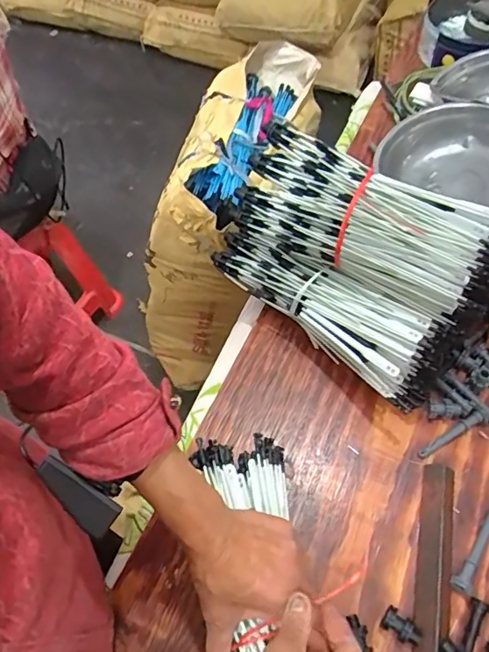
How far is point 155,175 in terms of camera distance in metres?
1.92

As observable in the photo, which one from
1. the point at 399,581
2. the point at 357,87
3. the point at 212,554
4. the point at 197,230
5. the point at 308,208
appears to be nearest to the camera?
the point at 212,554

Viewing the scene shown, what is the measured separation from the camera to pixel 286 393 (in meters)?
0.64

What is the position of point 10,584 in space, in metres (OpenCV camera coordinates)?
(-0.148, 0.163, 0.326)

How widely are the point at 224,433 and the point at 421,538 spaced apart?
252 millimetres

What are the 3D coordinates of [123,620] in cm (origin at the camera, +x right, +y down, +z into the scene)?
(-12.3, 29.8, 52.1)

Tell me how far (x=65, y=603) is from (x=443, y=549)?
1.301ft

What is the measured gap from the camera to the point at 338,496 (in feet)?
1.91

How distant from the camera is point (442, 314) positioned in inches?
22.20

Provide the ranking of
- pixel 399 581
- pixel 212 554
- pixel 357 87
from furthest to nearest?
pixel 357 87 > pixel 399 581 > pixel 212 554

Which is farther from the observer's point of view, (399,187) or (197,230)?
(197,230)

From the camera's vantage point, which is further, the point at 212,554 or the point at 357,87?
the point at 357,87

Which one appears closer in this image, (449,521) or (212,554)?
(212,554)

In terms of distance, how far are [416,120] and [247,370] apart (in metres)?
0.51

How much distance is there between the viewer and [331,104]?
92.42 inches

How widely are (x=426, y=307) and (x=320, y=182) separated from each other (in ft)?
0.64

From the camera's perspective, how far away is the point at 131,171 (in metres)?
2.02

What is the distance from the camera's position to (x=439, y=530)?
1.813ft

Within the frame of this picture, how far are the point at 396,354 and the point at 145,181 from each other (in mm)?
1546

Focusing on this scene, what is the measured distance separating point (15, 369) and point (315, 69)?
3.236 feet

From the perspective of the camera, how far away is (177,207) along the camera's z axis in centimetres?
82.5

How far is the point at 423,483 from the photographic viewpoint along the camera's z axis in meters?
0.59

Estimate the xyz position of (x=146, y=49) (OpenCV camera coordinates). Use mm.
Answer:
(-497, -1406, 2559)
